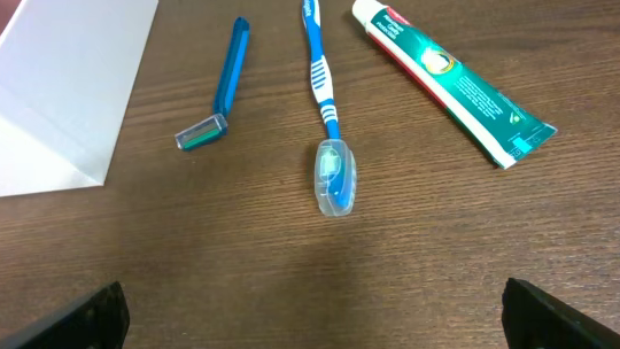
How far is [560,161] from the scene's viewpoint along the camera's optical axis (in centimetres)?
18.9

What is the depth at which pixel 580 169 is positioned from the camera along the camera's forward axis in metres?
0.185

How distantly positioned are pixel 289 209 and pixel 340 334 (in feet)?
0.226

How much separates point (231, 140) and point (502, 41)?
7.19 inches

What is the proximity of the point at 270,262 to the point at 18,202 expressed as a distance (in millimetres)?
188

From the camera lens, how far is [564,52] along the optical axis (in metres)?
0.220

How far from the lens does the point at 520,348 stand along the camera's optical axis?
88 mm

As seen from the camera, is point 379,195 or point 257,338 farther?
point 379,195

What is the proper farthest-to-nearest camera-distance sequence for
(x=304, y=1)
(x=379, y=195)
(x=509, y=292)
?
1. (x=304, y=1)
2. (x=379, y=195)
3. (x=509, y=292)

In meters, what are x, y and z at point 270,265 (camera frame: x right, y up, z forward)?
(-0.020, -0.047, 0.193)

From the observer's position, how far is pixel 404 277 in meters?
0.177

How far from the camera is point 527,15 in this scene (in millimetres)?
240

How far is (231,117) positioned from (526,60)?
0.187 m

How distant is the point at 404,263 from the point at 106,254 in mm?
168

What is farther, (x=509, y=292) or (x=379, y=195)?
(x=379, y=195)

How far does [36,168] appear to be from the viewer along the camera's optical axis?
0.220 m

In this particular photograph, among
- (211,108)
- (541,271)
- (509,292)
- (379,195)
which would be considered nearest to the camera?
(509,292)

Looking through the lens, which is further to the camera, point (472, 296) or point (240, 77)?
point (240, 77)

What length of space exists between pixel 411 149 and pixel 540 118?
71 mm

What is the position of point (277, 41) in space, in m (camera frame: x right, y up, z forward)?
(-0.024, 0.099, 0.275)

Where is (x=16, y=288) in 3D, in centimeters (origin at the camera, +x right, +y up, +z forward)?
(-17.3, -6.8, 21.7)

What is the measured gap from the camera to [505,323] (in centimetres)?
9.5

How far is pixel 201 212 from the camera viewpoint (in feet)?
0.711
